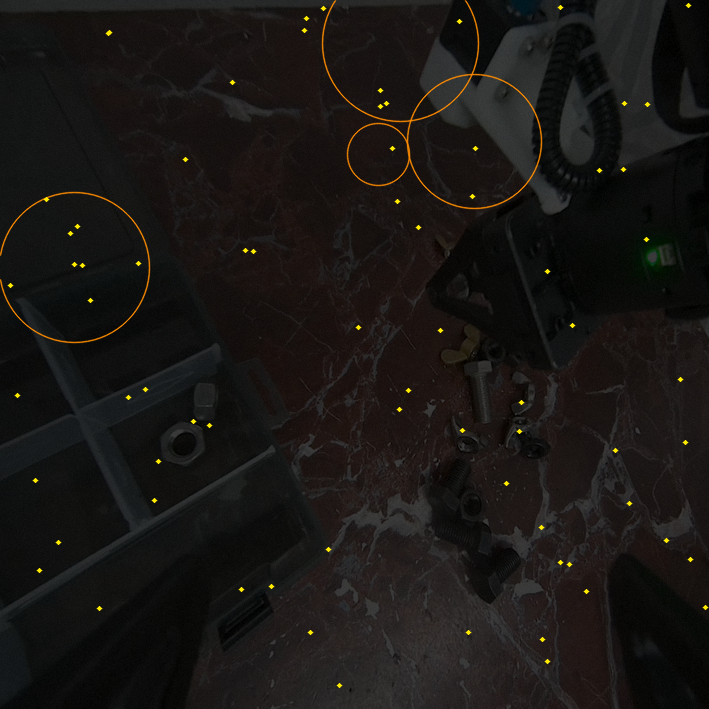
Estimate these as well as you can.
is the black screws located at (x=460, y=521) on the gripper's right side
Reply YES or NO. YES
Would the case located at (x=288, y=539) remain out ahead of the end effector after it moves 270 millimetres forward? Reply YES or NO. NO
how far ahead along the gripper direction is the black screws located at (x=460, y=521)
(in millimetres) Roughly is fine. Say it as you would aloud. One hundred sixty millimetres
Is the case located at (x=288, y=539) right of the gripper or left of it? Left
